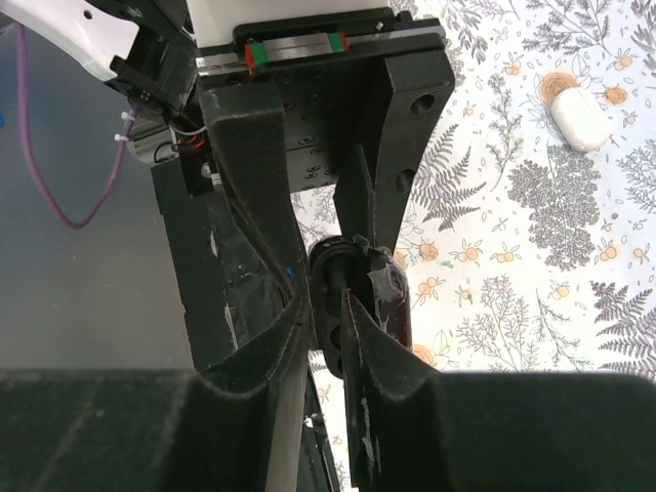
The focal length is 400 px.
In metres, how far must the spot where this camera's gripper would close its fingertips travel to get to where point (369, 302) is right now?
0.02

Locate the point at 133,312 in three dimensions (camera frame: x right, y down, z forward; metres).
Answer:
(-0.234, 0.074, 0.482)

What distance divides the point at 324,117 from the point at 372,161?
0.075 feet

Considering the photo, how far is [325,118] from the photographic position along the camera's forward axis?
0.14 metres

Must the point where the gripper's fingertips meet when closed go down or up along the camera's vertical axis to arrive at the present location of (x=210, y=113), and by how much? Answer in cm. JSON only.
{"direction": "up", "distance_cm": 5.6}

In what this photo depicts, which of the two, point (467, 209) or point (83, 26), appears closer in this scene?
point (83, 26)

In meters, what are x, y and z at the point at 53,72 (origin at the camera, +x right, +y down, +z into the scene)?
(-0.379, -0.246, 0.550)

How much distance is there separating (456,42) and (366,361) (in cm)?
46.9

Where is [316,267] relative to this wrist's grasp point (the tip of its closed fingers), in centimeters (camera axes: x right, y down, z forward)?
(-0.3, -1.3, 1.1)

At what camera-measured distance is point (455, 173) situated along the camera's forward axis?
0.43 meters

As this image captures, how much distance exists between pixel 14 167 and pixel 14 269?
0.14 m

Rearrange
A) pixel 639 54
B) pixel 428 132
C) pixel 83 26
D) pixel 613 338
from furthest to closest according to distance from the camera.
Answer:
pixel 639 54 > pixel 613 338 > pixel 83 26 > pixel 428 132

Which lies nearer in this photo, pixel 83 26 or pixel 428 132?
pixel 428 132

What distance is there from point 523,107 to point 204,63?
41.0cm

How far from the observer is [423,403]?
35mm

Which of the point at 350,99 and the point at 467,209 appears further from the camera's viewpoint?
the point at 467,209

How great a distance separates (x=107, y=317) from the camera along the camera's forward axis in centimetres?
48.8

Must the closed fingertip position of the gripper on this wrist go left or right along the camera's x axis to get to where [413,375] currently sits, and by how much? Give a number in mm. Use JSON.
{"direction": "right", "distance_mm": 17}

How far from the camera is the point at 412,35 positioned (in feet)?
0.39

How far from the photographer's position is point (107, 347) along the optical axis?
19.00 inches

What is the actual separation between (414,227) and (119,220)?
361 millimetres

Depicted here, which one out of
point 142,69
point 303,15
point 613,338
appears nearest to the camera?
point 303,15

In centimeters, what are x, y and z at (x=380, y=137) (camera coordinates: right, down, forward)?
(1.7, -3.7, 13.3)

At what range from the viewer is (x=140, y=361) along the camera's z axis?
1.549 ft

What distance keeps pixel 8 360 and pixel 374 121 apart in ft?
1.94

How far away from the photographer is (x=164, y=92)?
1.226 feet

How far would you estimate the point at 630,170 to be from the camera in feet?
1.31
